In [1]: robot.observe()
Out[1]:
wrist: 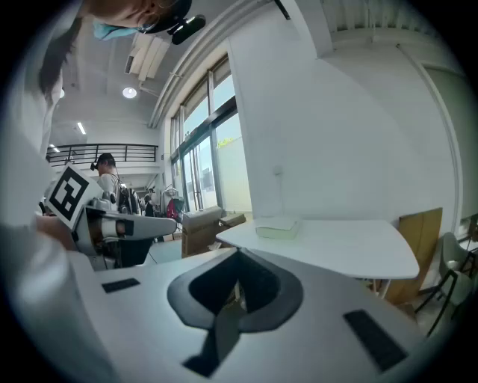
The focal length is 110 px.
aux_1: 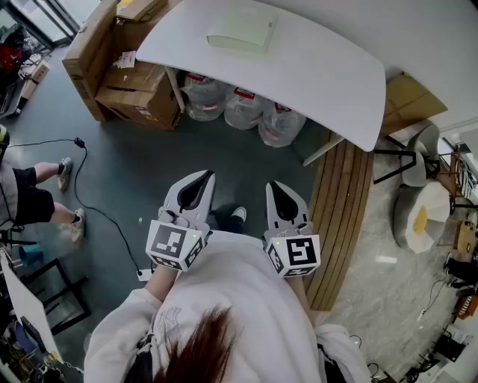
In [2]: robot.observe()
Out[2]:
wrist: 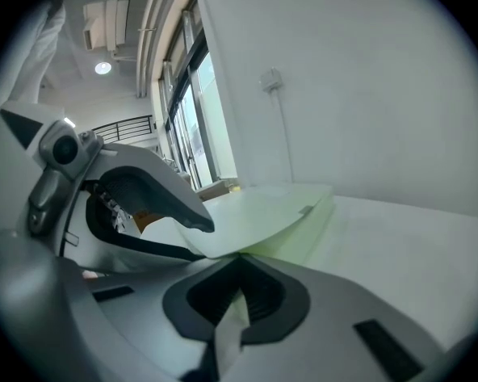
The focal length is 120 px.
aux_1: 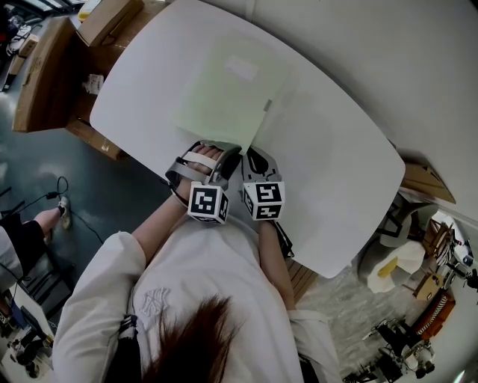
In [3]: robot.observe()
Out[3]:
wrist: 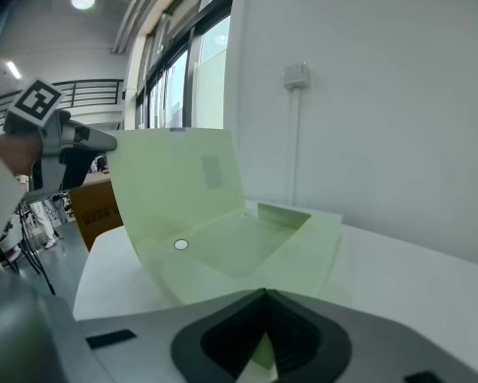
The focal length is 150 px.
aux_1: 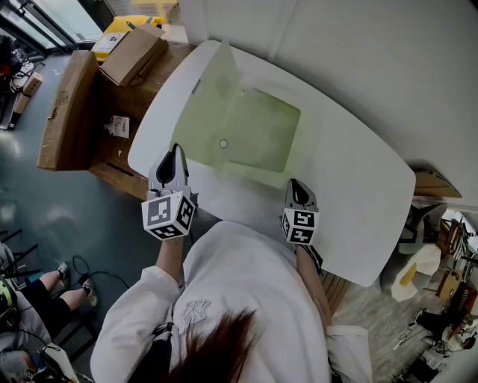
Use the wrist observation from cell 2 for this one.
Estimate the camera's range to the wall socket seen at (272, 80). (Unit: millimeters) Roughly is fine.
395 millimeters

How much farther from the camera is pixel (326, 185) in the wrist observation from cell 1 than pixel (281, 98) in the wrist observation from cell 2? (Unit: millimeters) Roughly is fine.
399 millimeters

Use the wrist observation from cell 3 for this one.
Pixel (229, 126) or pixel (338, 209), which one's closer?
pixel (338, 209)

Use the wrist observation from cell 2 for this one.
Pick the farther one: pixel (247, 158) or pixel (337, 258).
pixel (247, 158)

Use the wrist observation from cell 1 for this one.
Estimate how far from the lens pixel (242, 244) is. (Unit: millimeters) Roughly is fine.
657 millimeters

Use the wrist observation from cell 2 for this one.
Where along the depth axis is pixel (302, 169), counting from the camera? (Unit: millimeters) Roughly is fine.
464 millimeters

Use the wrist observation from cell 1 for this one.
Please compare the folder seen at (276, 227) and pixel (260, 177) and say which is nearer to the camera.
the folder seen at (276, 227)

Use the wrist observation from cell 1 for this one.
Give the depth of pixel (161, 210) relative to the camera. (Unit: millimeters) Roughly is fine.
2876 millimeters

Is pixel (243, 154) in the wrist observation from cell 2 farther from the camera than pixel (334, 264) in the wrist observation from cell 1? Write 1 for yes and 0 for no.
1

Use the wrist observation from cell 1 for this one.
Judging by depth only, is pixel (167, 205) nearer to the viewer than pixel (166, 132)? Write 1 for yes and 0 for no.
1

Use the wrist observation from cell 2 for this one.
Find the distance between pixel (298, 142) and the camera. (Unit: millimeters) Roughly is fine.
439 millimeters

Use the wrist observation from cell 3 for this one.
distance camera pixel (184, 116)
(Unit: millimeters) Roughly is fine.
1547 millimeters

